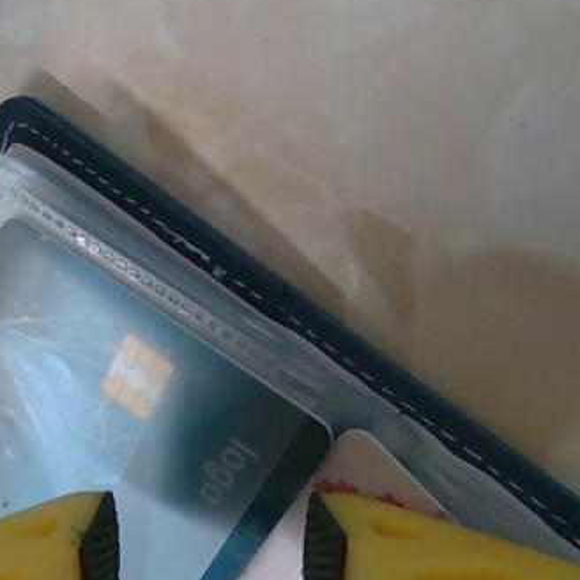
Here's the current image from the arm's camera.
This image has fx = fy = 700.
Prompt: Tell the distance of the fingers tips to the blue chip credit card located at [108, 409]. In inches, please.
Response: ~0.9 in

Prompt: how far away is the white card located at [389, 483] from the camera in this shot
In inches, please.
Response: ~3.4 in

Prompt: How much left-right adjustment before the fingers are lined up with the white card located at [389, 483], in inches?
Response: right by 0.8 in

